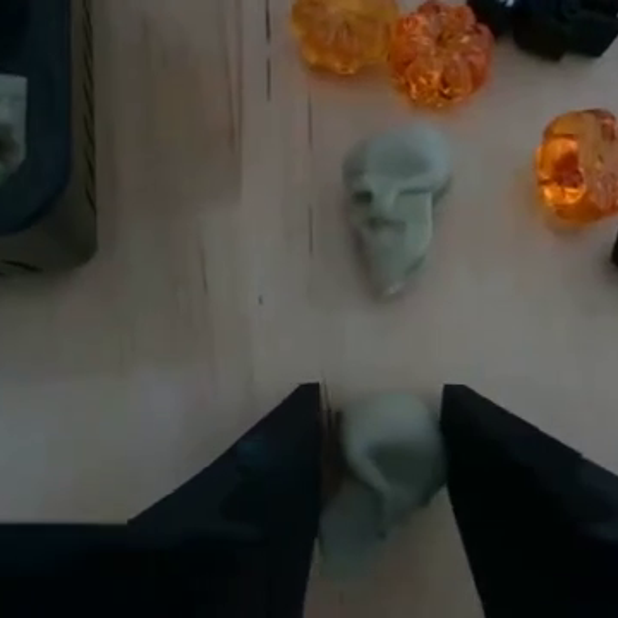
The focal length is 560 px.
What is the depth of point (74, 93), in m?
0.074
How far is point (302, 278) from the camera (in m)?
0.116
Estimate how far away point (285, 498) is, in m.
0.069
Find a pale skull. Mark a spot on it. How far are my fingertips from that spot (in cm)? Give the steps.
Where the fingertips would meet: at (379, 407), depth ~ 10.9 cm
Pale skull: at (392, 205), depth ~ 10.3 cm
Ahead = object depth - fingertip depth = 10.3 - 10.9 = -0.6 cm
Right of the fingertips ~ 0.2 cm
Down from the fingertips ~ -3.8 cm
Total distance = sqrt(ahead**2 + right**2 + down**2) = sqrt((-0.6)**2 + 0.2**2 + (-3.8)**2) = 3.9 cm
